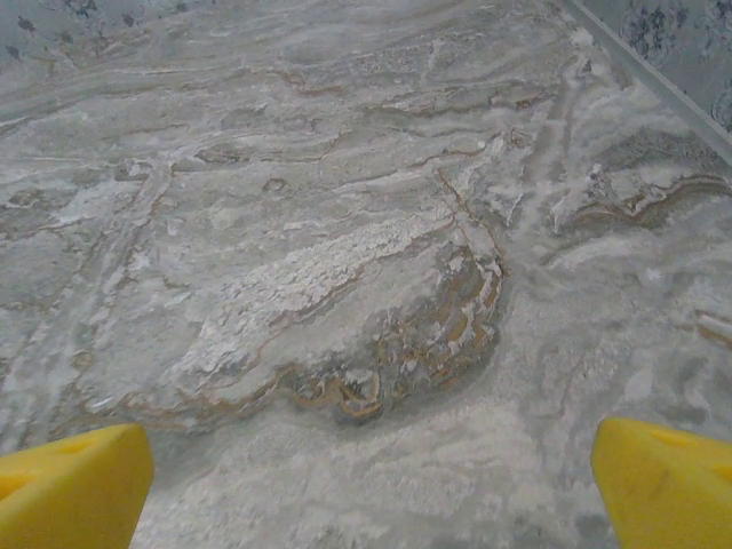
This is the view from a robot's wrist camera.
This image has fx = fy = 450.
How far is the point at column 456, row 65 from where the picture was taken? 30.7 centimetres.
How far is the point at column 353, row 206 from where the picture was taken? 24.9 centimetres.
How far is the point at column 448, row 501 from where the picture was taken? 16.2 centimetres.
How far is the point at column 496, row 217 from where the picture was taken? 23.0 centimetres.
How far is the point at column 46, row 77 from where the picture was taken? 38.5 centimetres.
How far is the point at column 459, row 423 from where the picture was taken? 17.6 centimetres.
